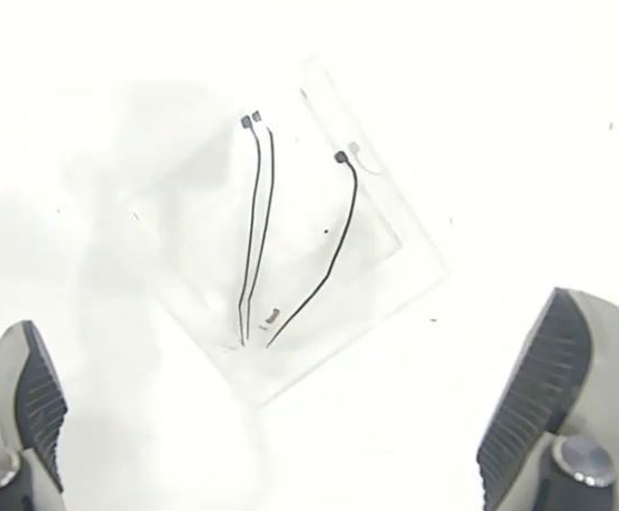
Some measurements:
- pixel (x=147, y=180) range from camera: 7.9 inches.
- pixel (x=592, y=487) range from camera: 2.6 inches.
- pixel (x=585, y=27) range from camera: 8.5 inches.
- pixel (x=83, y=40) range from camera: 7.3 inches.
- pixel (x=11, y=311) range from camera: 8.0 inches.
